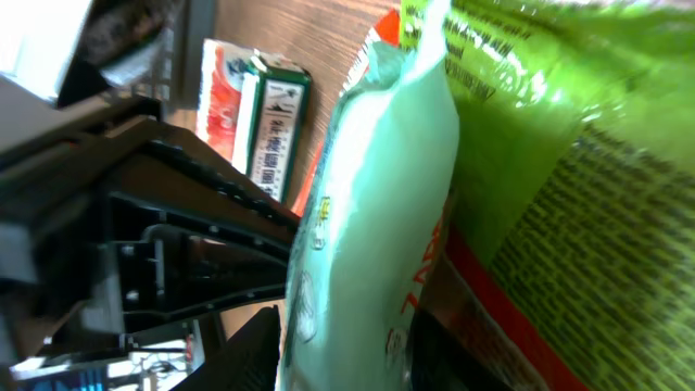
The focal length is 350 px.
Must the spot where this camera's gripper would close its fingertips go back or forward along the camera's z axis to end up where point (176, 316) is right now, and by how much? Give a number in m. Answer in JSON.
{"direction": "forward", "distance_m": 0.031}

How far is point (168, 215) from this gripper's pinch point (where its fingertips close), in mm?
61

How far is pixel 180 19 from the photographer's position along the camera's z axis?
16.72 inches

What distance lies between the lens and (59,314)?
0.341 feet

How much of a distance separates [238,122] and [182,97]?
31.5 centimetres

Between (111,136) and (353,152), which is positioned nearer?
(353,152)

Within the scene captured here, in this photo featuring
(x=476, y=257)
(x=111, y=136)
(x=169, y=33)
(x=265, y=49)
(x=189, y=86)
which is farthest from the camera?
(x=189, y=86)

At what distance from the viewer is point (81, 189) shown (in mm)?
92

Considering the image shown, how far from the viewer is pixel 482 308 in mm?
85

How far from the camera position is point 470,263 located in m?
0.09

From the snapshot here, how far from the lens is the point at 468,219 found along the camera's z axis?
3.43 inches

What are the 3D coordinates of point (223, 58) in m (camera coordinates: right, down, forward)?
(-0.072, -0.081, 0.208)

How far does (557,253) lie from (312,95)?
169 mm

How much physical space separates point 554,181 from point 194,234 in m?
0.10

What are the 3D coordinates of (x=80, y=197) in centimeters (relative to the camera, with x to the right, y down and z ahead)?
(-6.9, 0.1, 9.2)

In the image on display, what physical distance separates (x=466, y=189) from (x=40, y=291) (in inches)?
4.57

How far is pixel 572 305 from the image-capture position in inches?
2.58

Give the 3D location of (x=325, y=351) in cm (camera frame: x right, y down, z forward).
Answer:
(-0.4, 2.9, 6.6)

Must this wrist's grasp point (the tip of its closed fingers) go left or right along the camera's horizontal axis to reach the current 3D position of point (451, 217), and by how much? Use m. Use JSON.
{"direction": "right", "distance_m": 0.028}

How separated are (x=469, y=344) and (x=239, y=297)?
0.08 meters

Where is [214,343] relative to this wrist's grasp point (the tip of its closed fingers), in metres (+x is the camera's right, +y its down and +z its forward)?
(-0.139, 0.126, 0.282)

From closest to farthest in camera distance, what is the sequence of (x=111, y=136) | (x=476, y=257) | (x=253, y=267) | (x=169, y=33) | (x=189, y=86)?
(x=476, y=257) → (x=111, y=136) → (x=253, y=267) → (x=169, y=33) → (x=189, y=86)

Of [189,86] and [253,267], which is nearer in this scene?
[253,267]

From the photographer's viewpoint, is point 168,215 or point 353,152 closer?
point 353,152

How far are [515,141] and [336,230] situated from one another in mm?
43

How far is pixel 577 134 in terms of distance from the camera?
0.207 ft

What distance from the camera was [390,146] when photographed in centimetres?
6.3
